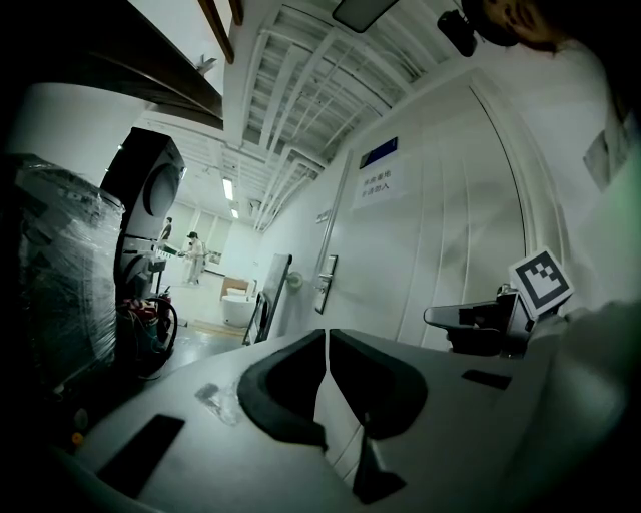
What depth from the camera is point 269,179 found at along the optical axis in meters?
2.74

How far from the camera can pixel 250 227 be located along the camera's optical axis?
557.4 cm

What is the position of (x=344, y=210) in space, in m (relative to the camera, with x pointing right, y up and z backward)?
(0.126, 0.280, -0.912)

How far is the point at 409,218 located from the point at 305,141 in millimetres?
1801

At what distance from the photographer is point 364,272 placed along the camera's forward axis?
0.63 m

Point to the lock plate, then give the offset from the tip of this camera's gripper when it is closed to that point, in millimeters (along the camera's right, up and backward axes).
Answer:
[324,285], offset (-6, -109, -723)

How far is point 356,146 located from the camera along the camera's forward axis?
3.453 ft

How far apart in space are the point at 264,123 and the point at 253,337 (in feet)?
6.72

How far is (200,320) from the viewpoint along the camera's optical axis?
72.86 inches

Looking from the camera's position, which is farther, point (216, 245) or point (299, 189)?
point (216, 245)

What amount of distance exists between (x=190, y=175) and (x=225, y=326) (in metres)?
3.77

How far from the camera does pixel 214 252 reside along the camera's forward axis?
5.04 m

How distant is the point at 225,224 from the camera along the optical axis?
5249 millimetres

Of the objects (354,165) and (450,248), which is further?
(354,165)

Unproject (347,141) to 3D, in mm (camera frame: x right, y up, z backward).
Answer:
(242, 1187, -1348)

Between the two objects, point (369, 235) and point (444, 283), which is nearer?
point (444, 283)

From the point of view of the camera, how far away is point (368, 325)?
530 mm

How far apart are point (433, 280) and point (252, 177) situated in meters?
3.41
